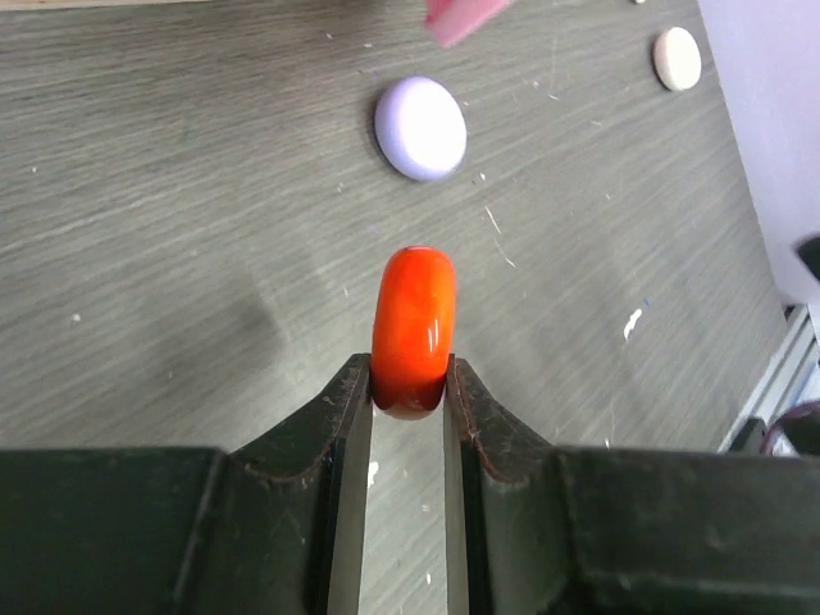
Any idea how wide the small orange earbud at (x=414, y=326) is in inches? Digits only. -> 0.8
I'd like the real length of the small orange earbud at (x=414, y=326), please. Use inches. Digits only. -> 1.8
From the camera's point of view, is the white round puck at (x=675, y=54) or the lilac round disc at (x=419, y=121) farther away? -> white round puck
